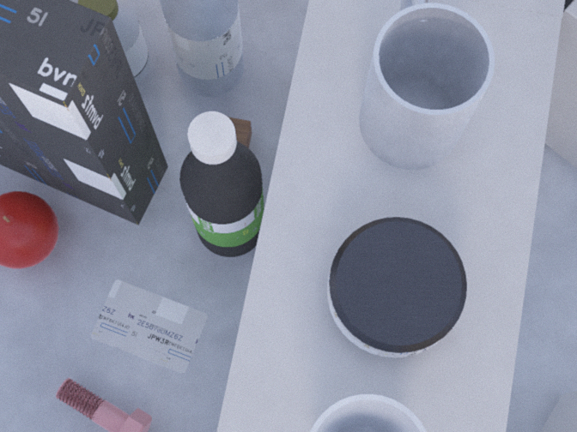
farther from camera (the box @ (40, 97) vs the bottle @ (222, 187)) ... the bottle
the can @ (396, 287) depth value ... 56.4 centimeters
direct distance the can @ (396, 287)–the box @ (40, 97) ... 24.0 centimeters
range the bottle @ (222, 187) to the mug @ (425, 76) ... 15.8 centimeters
farther from viewpoint the surface at (461, 354) vs the surface at (167, 159) ... the surface at (167, 159)
the mug @ (425, 76) z-depth ... 63.1 centimeters
further back: the surface at (355, 334) or the surface at (254, 162) ... the surface at (254, 162)
